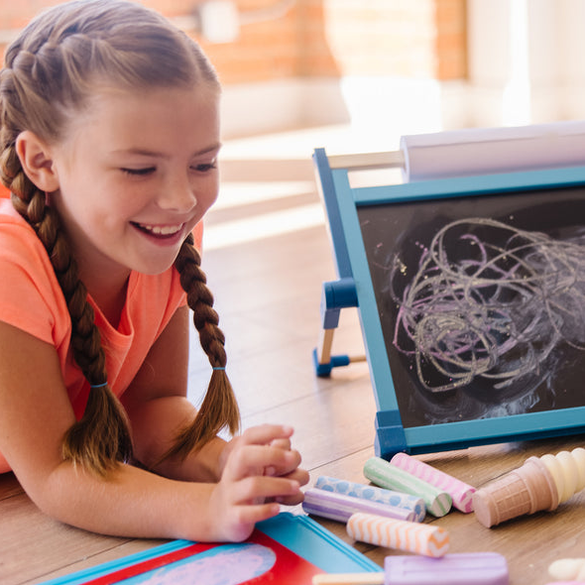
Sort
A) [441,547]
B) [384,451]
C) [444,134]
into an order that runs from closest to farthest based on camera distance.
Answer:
[441,547]
[384,451]
[444,134]

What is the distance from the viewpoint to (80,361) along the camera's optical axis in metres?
0.94

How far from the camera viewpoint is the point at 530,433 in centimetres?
102

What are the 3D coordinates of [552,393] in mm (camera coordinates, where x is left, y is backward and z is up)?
(-294, -1054, -114)

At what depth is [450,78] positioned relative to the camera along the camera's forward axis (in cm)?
332

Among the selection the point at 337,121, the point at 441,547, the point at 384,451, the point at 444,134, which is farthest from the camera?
the point at 337,121

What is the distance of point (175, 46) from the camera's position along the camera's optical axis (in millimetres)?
893

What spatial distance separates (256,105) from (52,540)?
2.95 metres

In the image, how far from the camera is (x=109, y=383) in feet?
3.45

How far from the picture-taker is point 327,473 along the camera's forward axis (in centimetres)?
104

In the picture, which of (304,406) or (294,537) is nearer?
(294,537)

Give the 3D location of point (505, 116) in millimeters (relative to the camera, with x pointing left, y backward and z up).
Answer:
(-731, -3229, 604)

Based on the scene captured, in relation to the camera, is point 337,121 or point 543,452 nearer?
point 543,452

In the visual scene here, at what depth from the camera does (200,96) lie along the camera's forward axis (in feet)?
2.92

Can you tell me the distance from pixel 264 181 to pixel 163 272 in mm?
1759

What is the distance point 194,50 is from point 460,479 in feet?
1.70

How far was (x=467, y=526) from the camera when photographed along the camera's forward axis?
2.96ft

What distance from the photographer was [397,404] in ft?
3.38

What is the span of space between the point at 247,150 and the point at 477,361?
230cm

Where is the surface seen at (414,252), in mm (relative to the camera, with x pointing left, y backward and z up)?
(-149, -1140, 49)

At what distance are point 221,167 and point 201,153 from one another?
2.11 meters

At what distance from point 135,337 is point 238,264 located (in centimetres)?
94

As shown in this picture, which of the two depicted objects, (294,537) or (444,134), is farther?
(444,134)
